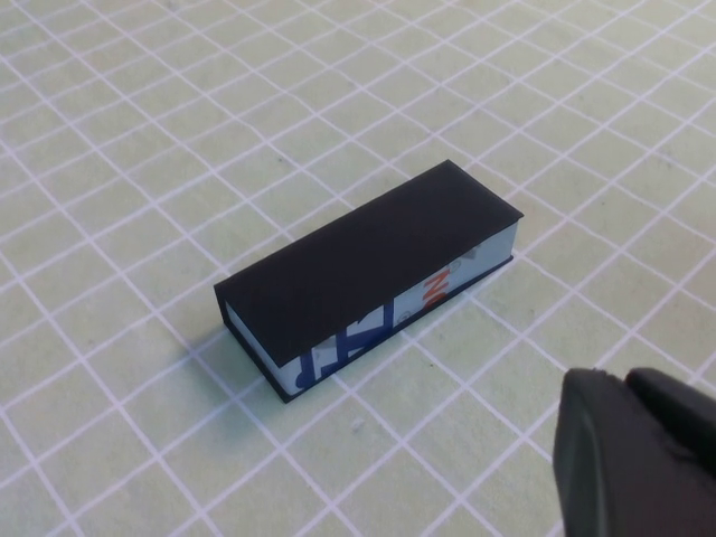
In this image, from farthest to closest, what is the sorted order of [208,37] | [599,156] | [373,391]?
[208,37]
[599,156]
[373,391]

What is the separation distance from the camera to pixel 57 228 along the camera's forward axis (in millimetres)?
444

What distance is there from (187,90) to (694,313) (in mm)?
397

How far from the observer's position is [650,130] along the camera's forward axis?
49.6cm

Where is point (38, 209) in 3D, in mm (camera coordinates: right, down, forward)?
(-211, -46, 456)

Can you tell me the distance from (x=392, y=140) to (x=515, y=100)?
0.106 meters

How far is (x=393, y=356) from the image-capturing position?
1.231 feet

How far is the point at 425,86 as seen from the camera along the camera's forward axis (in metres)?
0.535

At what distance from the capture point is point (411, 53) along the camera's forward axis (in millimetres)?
565

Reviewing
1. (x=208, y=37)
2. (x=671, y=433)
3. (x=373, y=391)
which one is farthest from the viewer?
(x=208, y=37)

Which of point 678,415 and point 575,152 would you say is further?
point 575,152

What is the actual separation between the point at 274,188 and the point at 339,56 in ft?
0.540

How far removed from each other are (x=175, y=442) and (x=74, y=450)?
0.165 feet

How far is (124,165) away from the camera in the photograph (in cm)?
48.3

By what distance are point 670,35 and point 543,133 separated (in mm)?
181

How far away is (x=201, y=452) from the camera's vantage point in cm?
34.2

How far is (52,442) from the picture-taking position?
0.348m

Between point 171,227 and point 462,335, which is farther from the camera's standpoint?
point 171,227

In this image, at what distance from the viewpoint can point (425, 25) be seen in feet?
1.943

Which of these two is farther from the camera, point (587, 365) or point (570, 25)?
point (570, 25)

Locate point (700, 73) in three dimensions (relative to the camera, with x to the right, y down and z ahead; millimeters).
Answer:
(275, -163, 540)

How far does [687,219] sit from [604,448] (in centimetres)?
40.5

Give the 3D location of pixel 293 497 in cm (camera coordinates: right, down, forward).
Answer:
(-2.9, 10.5, 32.6)
